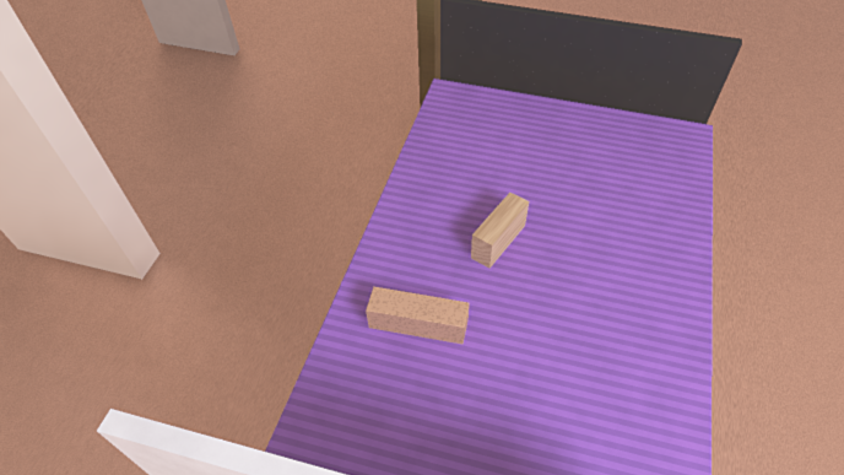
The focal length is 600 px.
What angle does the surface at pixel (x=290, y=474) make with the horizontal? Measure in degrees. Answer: 0
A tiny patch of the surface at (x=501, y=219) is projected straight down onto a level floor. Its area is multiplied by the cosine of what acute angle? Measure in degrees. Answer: 0
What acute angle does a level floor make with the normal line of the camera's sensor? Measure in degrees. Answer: 50
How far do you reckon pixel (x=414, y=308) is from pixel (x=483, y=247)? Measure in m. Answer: 0.16
